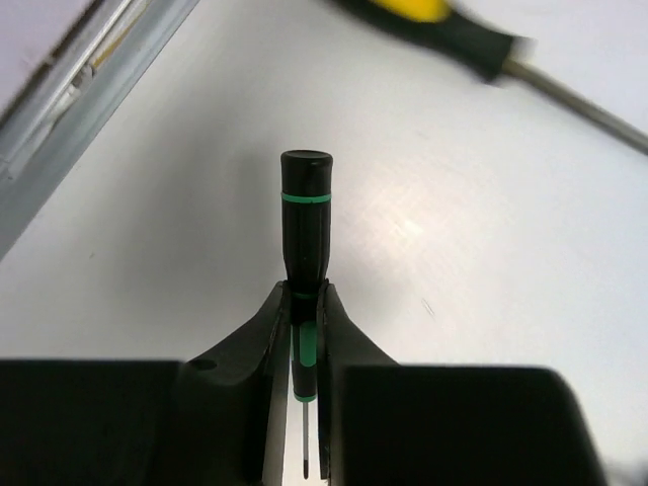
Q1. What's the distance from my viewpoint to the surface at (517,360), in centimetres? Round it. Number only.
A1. 24

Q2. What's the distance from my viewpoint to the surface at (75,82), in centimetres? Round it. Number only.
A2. 20

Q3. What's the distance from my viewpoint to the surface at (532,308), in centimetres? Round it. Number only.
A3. 23

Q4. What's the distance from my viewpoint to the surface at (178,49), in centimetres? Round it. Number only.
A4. 20

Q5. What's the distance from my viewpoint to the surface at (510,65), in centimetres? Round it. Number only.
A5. 19

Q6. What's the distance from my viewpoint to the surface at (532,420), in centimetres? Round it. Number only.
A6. 3

